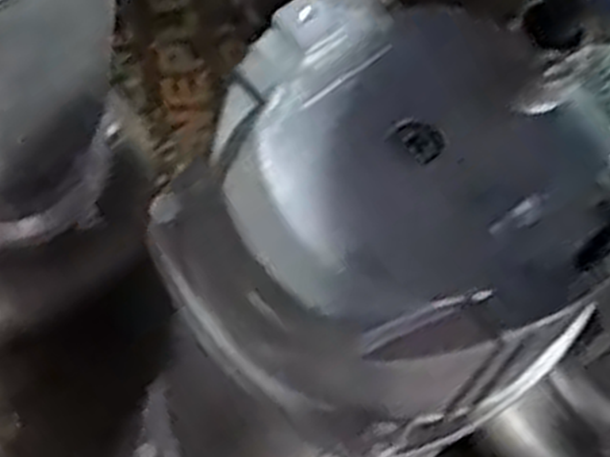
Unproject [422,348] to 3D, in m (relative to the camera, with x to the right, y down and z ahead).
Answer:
(0.032, 0.033, 0.302)

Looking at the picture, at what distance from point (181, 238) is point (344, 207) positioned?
71 mm

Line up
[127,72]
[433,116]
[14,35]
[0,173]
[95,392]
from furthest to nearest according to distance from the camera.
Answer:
[127,72] → [95,392] → [0,173] → [14,35] → [433,116]

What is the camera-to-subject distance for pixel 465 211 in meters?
0.306

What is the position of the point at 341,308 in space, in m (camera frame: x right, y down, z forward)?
(0.009, 0.022, 0.294)

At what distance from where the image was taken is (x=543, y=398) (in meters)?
0.609

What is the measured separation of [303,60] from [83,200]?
31.4cm

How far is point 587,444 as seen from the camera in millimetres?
611

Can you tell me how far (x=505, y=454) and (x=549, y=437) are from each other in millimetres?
26

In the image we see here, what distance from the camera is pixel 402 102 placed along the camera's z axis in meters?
0.323

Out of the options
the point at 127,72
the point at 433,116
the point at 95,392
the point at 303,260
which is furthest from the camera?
the point at 127,72

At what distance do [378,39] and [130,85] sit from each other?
466 mm

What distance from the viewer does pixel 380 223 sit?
0.302m

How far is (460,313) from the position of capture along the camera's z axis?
298mm

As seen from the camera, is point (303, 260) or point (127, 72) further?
point (127, 72)

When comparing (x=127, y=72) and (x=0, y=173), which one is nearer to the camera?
(x=0, y=173)

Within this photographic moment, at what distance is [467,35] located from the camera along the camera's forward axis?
336 mm

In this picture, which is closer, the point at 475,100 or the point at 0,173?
the point at 475,100

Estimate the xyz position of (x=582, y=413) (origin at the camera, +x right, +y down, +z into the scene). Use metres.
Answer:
(0.149, 0.102, 0.610)

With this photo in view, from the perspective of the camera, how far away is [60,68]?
18.61 inches

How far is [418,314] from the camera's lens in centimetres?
29.5

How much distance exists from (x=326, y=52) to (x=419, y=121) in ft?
0.113
